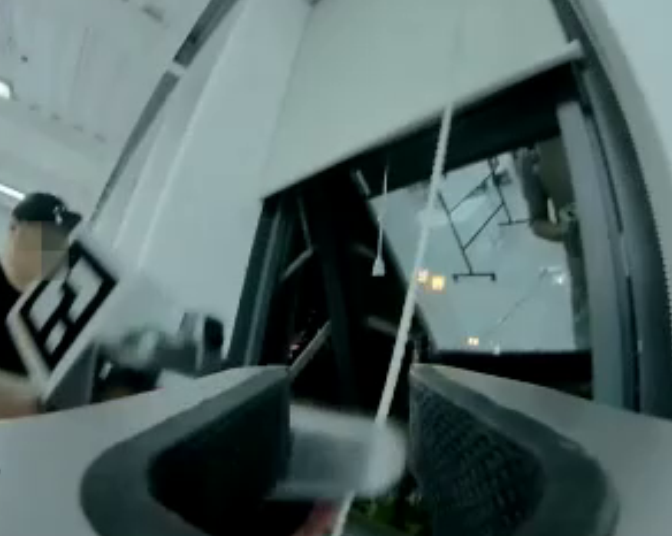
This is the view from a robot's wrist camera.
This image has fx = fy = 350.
How far do you reckon the surface at <371, 8> is from the surface at <176, 449>?
That's roughly 96 cm.
What is the Euclidean distance between the surface at <279, 102> and the surface at <247, 143>?
It's about 21 cm.
What is the depth value of the surface at <523, 44>?
Looks like 38 cm.
Seen from the camera, which is farther off, the surface at <176, 440> or the surface at <279, 102>?
It's the surface at <279, 102>.
Say the depth of the surface at <247, 143>.
90 cm from the camera.
What's the distance to the surface at <410, 109> from the camera position?
54 cm.
